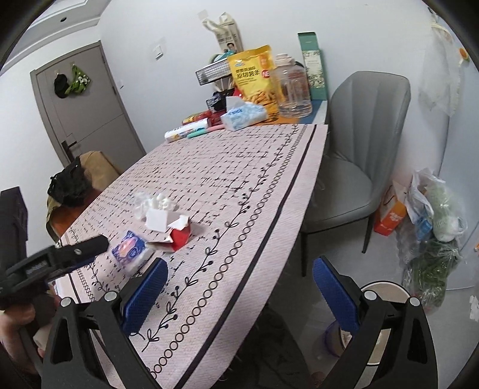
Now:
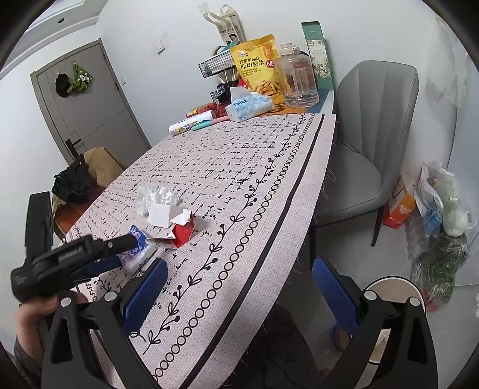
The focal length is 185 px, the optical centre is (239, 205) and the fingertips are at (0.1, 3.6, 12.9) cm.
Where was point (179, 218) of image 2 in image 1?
[176, 223]
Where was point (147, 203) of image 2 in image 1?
[145, 208]
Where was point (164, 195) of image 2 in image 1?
[161, 201]
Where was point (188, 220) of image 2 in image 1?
[185, 225]
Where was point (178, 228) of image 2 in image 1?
[175, 233]
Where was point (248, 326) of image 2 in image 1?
[242, 323]
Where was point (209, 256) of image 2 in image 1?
[205, 259]
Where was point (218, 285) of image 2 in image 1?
[213, 285]
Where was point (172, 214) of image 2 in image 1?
[169, 220]
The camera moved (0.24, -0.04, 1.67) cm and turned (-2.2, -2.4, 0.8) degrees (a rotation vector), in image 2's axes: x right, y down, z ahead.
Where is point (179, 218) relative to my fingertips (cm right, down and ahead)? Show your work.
Same point in image 1: (176, 223)
Lens distortion: small
With the camera's turn undone = (176, 223) rotated by (2.2, 2.4, -0.8) degrees = (185, 216)
Shift in x = 185 − 179 = 6 px, too small to triangulate
Depth ≈ 23.7 cm
Right of the camera ≈ -8.0 cm
Down from the camera ≈ 1.8 cm
From the fingertips = (right, down, depth) − fingertips = (-8.0, 1.8, 23.7) − (0.1, 3.6, 12.9) = (-8.1, -1.8, 10.8) cm
Between the fingers? no
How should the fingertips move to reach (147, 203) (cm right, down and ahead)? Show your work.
Same point in image 1: (145, 208)
Lens distortion: small
With the camera's turn undone = (145, 208) rotated by (2.2, 2.4, -0.8) degrees = (155, 202)
Shift in x = 155 − 147 = 8 px, too small to triangulate
Depth ≈ 28.8 cm
Right of the camera ≈ -15.7 cm
Down from the camera ≈ -0.3 cm
From the fingertips = (right, down, depth) − fingertips = (-15.7, -0.3, 28.8) − (0.1, 3.6, 12.9) = (-15.8, -3.9, 15.9) cm
Between the fingers? no
